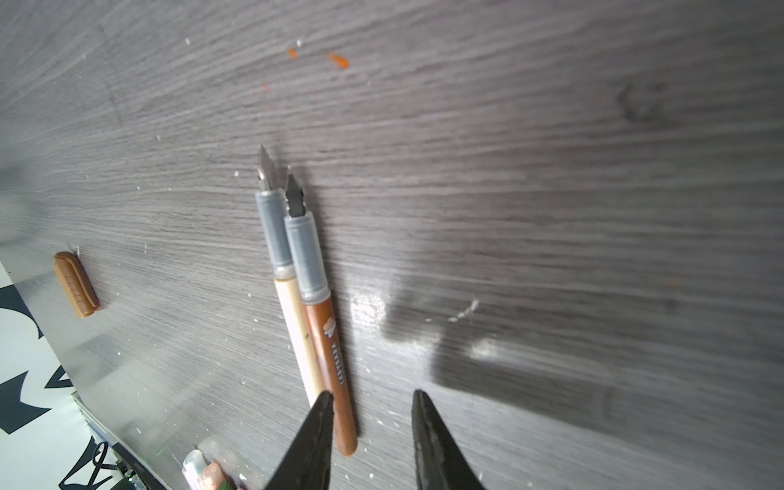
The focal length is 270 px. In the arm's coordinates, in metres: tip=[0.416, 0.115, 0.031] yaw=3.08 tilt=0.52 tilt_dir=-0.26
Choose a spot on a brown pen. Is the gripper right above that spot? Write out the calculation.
Brown pen: pixel (300, 223)
Where the gripper would land: (401, 371)
Offset right in the picture ≈ -0.036 m
Offset up in the picture ≈ 0.054 m
Picture right, in the arm's axes = (cos(yaw), sin(yaw)) = (cos(3.08), sin(3.08)) = (-0.998, 0.062)
Picture up, in the arm's axes = (-sin(yaw), cos(yaw)) = (-0.062, -0.998)
Move = offset right * picture right + offset up * picture up = -0.036 * (-0.998, 0.062) + 0.054 * (-0.062, -0.998) = (0.033, -0.056) m
Goal = tip + move = (0.416, 0.115) + (0.033, -0.056) = (0.449, 0.059) m
Length of the move = sqrt(0.033^2 + (-0.056)^2) = 0.065 m
Lined up (within 0.02 m)? 0.065 >= 0.02, so no
